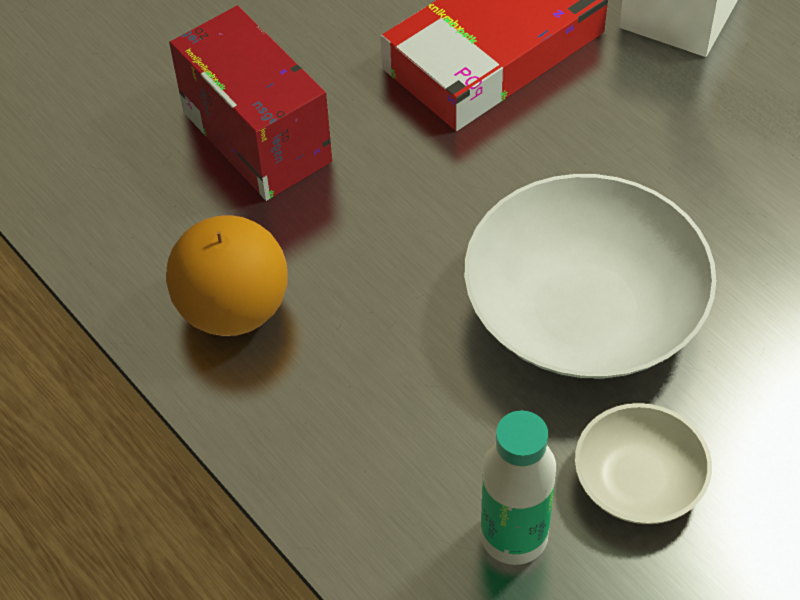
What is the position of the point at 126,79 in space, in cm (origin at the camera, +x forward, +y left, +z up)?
(125.9, 21.9, 17.6)

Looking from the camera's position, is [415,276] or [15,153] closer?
[415,276]

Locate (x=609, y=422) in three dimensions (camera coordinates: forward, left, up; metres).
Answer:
(1.046, -0.139, -0.081)

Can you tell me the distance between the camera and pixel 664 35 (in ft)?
4.13

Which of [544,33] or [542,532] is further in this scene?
[544,33]

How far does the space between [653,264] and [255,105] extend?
30.8 centimetres

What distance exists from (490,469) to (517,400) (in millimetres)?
147

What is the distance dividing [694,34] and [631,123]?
9.3 centimetres

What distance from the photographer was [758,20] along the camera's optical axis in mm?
1280

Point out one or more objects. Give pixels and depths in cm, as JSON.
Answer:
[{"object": "bowl", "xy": [643, 463], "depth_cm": 104.2}]

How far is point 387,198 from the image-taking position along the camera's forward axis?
3.879 feet

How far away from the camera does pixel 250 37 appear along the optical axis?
1173 millimetres

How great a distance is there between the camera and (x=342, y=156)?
1.21m

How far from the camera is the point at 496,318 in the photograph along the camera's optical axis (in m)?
1.09

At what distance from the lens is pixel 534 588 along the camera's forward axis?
99.7 centimetres

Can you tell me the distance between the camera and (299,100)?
1.14m

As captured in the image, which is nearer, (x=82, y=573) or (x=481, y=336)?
(x=481, y=336)

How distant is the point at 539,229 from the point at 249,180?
224mm
